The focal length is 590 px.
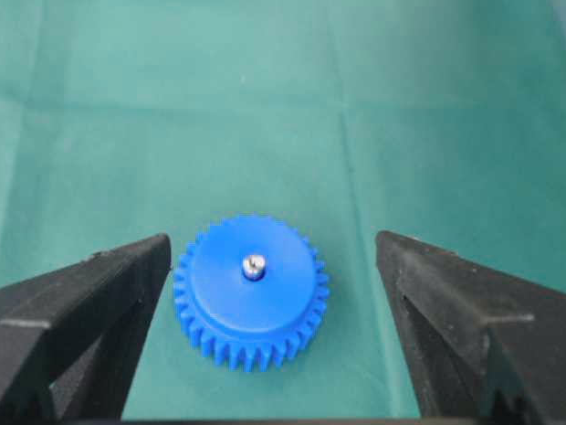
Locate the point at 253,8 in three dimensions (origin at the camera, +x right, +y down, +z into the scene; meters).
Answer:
(-0.025, -0.172, 0.503)

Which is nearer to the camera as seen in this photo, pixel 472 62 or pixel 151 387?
pixel 151 387

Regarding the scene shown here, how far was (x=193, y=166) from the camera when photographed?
0.418 metres

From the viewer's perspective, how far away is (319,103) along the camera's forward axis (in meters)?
0.457

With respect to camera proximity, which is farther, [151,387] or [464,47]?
[464,47]

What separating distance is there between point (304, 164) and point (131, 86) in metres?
0.143

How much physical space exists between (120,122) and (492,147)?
0.918 ft

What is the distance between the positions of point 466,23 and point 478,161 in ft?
0.488

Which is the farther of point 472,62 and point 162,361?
point 472,62

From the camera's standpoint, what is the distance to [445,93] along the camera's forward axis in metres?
0.478

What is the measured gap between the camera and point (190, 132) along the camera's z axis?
1.412ft

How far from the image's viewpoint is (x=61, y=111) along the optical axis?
16.77 inches

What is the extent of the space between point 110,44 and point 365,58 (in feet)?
0.670

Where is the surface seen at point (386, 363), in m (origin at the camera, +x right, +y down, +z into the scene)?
(0.063, 0.092, 0.360)

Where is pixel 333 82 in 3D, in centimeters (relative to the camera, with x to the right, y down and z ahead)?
(4.0, -10.2, 46.9)

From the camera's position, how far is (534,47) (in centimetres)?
51.7

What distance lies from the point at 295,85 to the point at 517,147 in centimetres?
17.8

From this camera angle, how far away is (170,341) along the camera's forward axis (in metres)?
0.356

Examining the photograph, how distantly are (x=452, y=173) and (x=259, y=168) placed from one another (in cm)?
14.4

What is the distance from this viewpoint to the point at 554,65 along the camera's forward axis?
0.509 m

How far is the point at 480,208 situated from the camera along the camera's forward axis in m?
0.431
